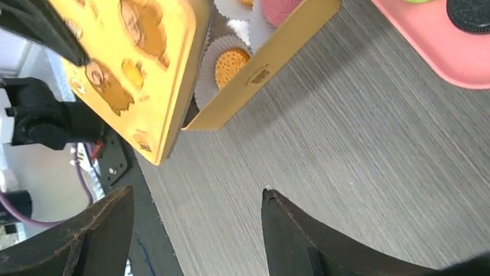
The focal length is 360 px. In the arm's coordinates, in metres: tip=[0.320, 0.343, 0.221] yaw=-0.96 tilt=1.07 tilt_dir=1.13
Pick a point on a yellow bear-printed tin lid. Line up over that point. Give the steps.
Yellow bear-printed tin lid: pixel (135, 10)
Where the gripper would land: (364, 172)
Offset right in the image ~ -0.045 m
Offset up in the image ~ 0.088 m
Image right, in the arm's axes = (cos(yaw), sin(yaw)) = (cos(-0.96), sin(-0.96)) = (0.574, -0.819)
Image up, in the arm's axes = (-sin(yaw), cos(yaw)) = (0.819, 0.574)
Move = offset right * image right + offset up * image up = -0.045 * (0.574, -0.819) + 0.088 * (0.819, 0.574) = (0.046, 0.087) m
Target = tip + move = (0.320, 0.343) + (0.046, 0.087) = (0.366, 0.430) m
Distance to move = sqrt(0.046**2 + 0.087**2) = 0.098 m
Lined up before moving (within 0.02 m)? 0.098 >= 0.02, so no
